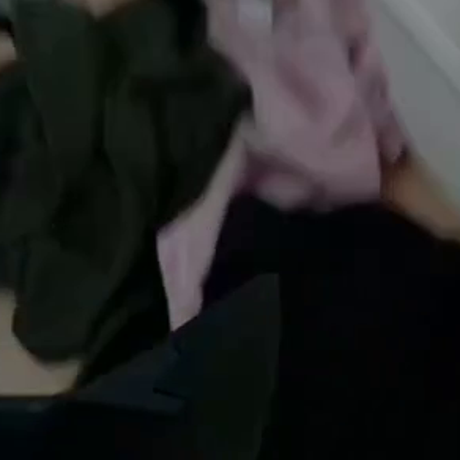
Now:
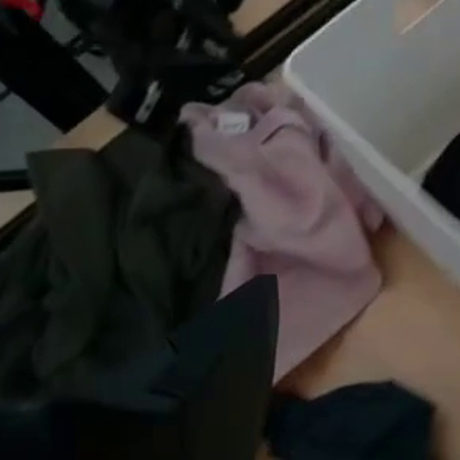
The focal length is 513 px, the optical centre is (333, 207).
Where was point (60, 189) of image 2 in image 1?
[47, 42]
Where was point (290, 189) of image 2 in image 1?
[308, 94]
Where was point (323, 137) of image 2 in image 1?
[357, 42]
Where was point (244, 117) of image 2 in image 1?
[268, 4]
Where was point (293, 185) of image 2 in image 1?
[313, 89]
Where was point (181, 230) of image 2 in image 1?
[179, 114]
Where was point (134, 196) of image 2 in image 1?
[132, 63]
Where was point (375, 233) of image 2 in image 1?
[392, 165]
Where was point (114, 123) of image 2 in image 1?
out of view
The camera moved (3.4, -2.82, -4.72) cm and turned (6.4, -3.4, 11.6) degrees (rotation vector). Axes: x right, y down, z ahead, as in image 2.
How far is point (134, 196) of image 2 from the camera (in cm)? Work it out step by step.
In image 1: (132, 63)
Lens distortion: small
Without the rotation = (132, 63) rotated by (-6.4, 3.4, -11.6) degrees = (152, 163)
Disparity in y = 163 - 196 = -33 px
Pixels from centre = 163 - 207 = -44 px
Depth = (focal length * move down - pixels from centre * move ahead) / disparity = (513 * (-2.82) - (-44) * (-4.72)) / (-33) = (-1446.66 - 207.68) / (-33) = -1654.34 / (-33) = 50.1 cm
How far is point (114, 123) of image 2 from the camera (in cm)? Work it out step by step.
In image 1: out of view, so can't triangulate
Depth by eye ≈ 77.0 cm
